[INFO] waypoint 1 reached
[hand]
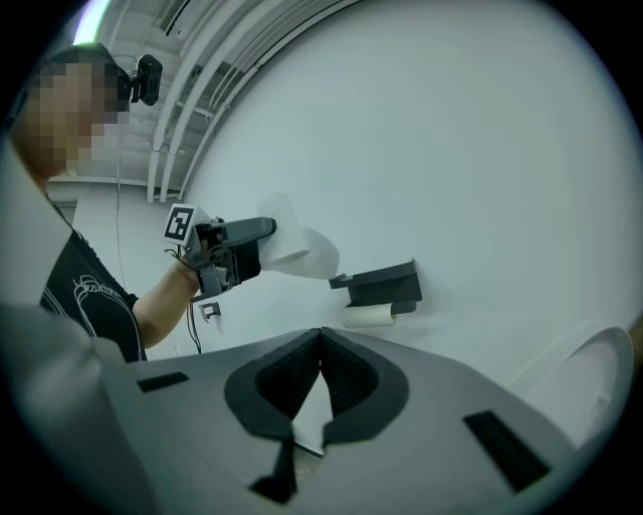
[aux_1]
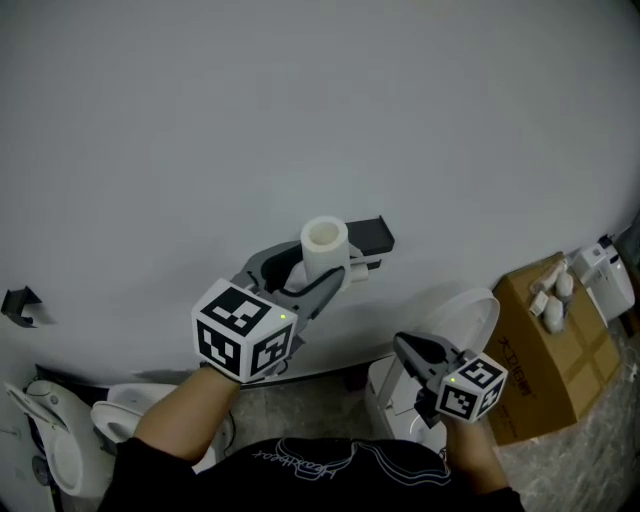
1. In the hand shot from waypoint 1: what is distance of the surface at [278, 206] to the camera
about 22.2 centimeters
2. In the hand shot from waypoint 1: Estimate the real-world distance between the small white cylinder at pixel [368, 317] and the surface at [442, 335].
about 19.8 centimeters
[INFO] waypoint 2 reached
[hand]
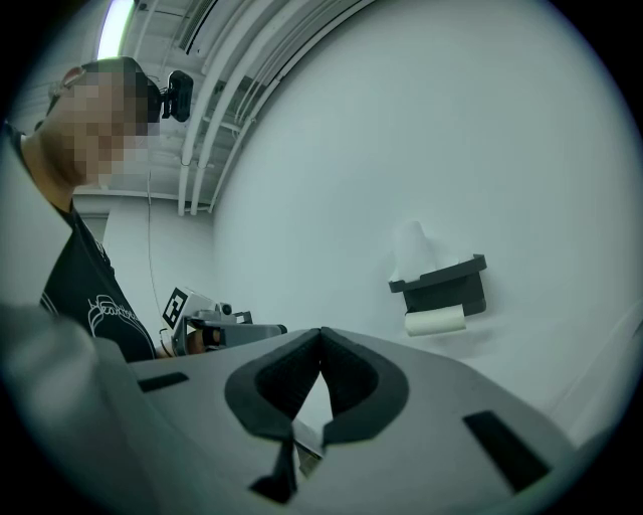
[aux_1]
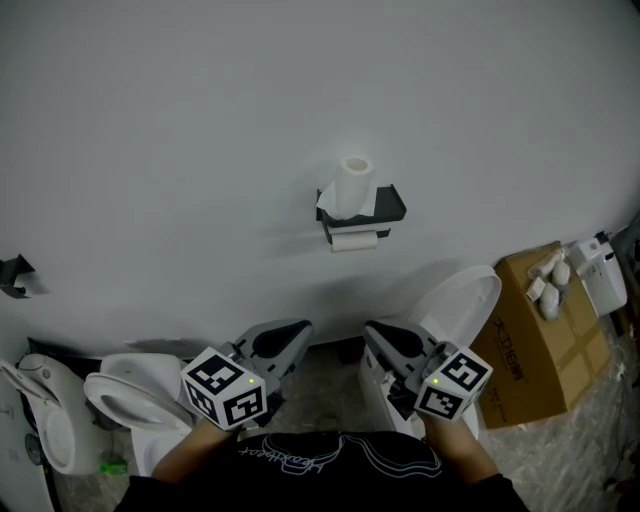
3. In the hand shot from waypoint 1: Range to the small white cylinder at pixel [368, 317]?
about 26.0 centimeters
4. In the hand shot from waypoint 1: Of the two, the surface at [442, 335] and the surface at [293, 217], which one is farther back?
the surface at [442, 335]
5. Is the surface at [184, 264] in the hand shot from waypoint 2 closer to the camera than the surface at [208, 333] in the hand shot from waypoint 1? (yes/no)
no
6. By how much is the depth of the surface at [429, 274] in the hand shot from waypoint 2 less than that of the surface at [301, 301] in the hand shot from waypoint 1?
25.9 centimeters
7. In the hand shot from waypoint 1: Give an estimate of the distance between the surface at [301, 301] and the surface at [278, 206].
about 33.9 centimeters
